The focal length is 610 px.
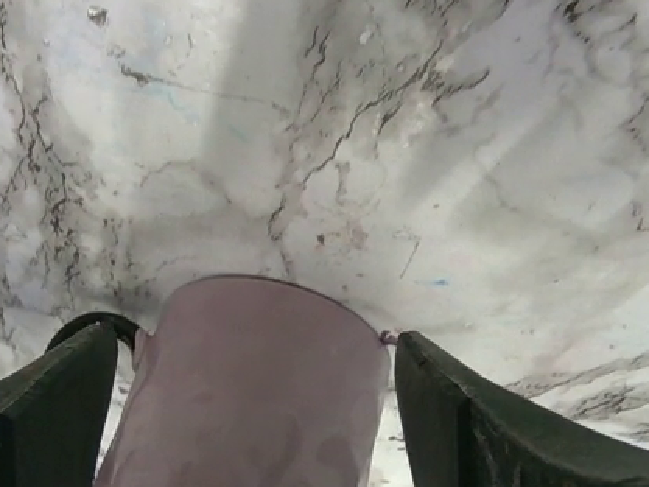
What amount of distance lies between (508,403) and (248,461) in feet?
0.310

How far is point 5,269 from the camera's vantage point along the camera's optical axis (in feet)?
0.768

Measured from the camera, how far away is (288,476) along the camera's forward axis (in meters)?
0.171

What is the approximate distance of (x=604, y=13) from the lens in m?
0.121

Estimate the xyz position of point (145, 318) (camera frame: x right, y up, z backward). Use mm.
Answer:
(-72, -30, -240)

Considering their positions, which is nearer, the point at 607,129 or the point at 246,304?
the point at 607,129

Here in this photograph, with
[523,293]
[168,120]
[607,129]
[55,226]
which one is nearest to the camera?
[607,129]

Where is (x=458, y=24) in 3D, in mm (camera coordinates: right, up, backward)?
(27, 44, -128)

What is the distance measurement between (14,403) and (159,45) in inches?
3.50

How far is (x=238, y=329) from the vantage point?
193 mm

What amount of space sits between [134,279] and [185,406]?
6.1 centimetres

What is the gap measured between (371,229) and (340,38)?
60 millimetres

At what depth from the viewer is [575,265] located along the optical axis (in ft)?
0.565

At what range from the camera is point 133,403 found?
0.641 ft

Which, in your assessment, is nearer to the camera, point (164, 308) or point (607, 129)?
point (607, 129)

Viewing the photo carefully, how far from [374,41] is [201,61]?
42 millimetres

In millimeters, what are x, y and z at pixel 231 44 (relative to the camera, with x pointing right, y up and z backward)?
(-22, 46, -141)

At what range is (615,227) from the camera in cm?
15.9

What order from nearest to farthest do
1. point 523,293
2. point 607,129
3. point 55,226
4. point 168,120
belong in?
point 607,129
point 168,120
point 523,293
point 55,226

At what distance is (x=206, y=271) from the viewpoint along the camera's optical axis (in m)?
0.208

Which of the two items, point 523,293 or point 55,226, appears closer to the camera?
point 523,293

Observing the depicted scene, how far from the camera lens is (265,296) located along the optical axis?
19.9 cm

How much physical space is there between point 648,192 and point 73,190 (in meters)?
0.161
